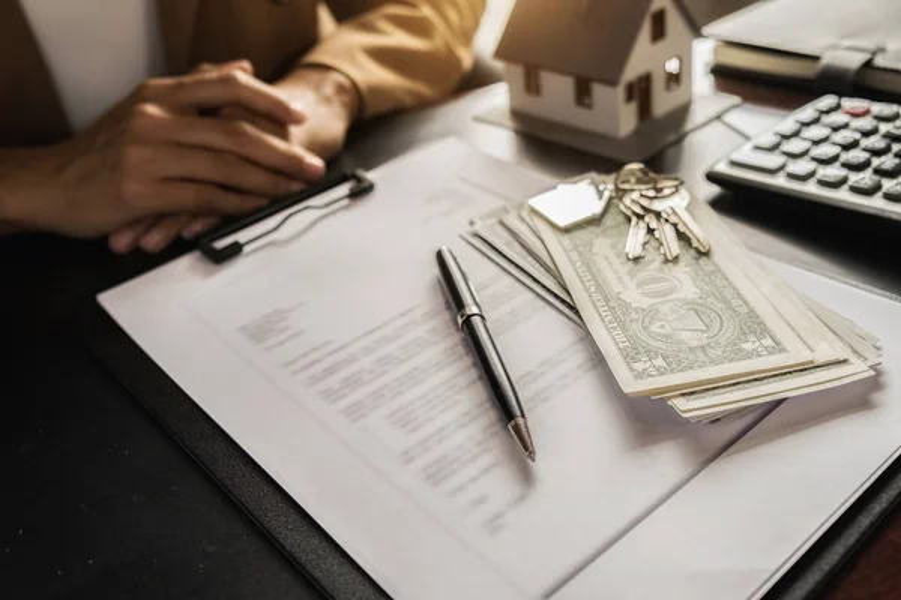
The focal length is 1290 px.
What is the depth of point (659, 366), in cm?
46.9
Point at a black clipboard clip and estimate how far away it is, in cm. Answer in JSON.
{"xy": [283, 204], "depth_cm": 61.5}
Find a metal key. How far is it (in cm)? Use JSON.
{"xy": [681, 218], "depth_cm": 54.6}
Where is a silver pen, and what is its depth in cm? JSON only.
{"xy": [484, 347], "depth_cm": 48.6}
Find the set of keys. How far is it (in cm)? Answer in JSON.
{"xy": [634, 203], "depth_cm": 56.1}
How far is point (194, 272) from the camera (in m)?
0.577
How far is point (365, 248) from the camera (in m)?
0.572
